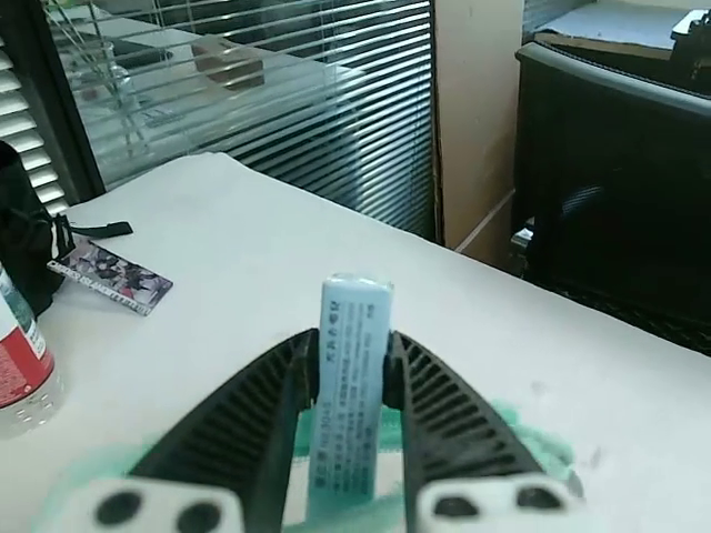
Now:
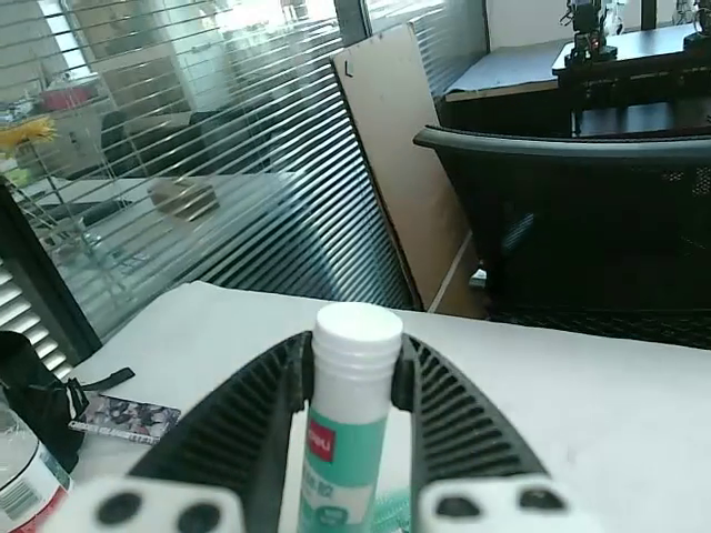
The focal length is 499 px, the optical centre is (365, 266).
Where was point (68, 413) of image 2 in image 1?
[49, 251]
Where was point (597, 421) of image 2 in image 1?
[633, 426]
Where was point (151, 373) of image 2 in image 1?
[150, 234]
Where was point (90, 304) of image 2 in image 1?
[102, 145]
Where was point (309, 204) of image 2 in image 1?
[358, 109]
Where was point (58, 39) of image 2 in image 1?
out of view
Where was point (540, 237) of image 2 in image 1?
[614, 209]
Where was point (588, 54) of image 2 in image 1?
out of view
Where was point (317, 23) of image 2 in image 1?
out of view
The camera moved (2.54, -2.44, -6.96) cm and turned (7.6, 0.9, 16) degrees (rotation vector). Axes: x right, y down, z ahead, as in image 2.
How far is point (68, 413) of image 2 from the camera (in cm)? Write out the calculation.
Match in image 1: (49, 251)
Lens distortion: small
Corrected for the turn = (49, 251) rotated by (-7.6, -0.9, -16) degrees = (50, 408)
Shift in x = 50 - 68 = -18 px
Pixels from centre = 50 - 365 = -315 px
Depth = (focal length · move right - pixels from centre · move ahead) / shift = (499 · 2.54 - (-315) · (-6.96)) / (-18) = (1267.46 - 2192.4) / (-18) = -924.94 / (-18) = 51.4 cm
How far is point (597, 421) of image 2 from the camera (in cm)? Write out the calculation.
Match in image 1: (633, 426)
Lens distortion: small
Corrected for the turn = (633, 426) rotated by (-7.6, -0.9, -16) degrees = (678, 416)
Shift in x = 678 - 597 = 81 px
Pixels from centre = 678 - 365 = 313 px
Depth = (focal length · move right - pixels from centre · move ahead) / shift = (499 · 2.54 - 313 · (-6.96)) / 81 = (1267.46 - (-2178.48)) / 81 = 3445.94 / 81 = 42.5 cm
